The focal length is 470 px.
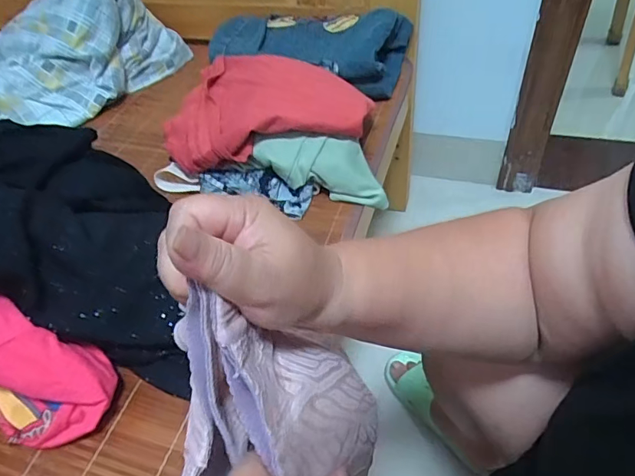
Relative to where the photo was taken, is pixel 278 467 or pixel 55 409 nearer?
pixel 278 467

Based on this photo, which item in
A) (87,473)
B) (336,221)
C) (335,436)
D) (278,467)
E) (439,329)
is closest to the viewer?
(278,467)

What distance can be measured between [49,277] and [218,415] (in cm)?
24.8

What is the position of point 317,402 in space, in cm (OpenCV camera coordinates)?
(0.0, 9.5, 27.4)

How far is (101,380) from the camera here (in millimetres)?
415

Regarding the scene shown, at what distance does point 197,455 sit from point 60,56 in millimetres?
758

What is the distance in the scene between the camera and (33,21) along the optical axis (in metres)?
0.818

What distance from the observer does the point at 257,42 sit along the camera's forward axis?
2.511ft

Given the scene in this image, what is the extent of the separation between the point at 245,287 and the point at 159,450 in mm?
258

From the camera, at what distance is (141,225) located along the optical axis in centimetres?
47.6

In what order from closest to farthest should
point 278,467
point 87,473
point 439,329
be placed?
point 278,467
point 439,329
point 87,473

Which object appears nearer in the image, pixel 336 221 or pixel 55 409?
pixel 55 409

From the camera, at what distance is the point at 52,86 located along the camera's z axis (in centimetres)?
79.9

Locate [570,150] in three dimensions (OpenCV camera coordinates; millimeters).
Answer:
(672, -234, 1262)

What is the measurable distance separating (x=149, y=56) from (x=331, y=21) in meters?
0.335

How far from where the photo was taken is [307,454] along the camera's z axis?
0.863ft

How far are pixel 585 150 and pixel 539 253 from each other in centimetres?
112.9

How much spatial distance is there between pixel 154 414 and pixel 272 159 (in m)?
0.304

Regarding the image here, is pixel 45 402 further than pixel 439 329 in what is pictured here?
Yes

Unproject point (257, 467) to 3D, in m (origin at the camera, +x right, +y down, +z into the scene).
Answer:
(-0.032, 0.122, 0.251)

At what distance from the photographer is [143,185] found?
566mm

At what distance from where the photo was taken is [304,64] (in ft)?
2.127

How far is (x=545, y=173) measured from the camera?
4.221ft
